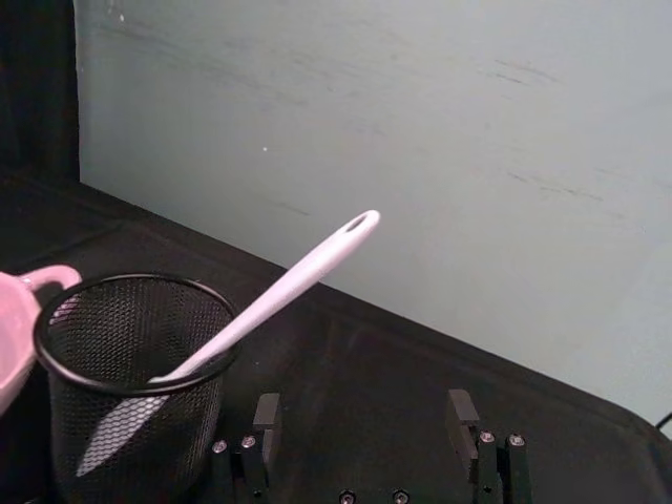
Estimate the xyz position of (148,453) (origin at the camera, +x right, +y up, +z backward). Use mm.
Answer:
(-81, -87, -178)

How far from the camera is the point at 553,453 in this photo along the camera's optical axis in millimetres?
327

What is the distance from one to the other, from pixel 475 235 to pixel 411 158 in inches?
6.60

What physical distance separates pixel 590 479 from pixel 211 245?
411mm

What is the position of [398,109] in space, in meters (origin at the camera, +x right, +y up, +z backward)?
(0.100, 0.227, -0.656)

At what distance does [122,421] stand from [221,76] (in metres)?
0.685

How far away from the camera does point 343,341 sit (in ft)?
1.257

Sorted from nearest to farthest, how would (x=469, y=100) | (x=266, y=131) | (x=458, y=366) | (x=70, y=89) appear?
1. (x=458, y=366)
2. (x=469, y=100)
3. (x=266, y=131)
4. (x=70, y=89)

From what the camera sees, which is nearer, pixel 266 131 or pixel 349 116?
pixel 349 116

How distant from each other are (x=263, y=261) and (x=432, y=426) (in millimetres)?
249

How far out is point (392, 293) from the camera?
77.4cm

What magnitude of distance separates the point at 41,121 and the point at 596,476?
0.992 meters

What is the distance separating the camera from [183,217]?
2.805 ft

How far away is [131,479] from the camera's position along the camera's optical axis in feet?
0.596

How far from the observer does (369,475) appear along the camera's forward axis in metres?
0.271

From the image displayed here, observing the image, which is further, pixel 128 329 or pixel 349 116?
pixel 349 116

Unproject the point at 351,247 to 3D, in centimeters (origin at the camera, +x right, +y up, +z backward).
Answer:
(0.6, 0.2, -14.5)

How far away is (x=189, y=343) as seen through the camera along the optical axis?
240 millimetres

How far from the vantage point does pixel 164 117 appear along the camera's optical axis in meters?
0.784

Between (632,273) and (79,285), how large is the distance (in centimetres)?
73.1

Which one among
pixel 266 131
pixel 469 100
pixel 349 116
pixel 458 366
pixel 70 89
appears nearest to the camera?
pixel 458 366

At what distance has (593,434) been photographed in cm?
35.6

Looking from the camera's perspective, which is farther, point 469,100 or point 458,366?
point 469,100
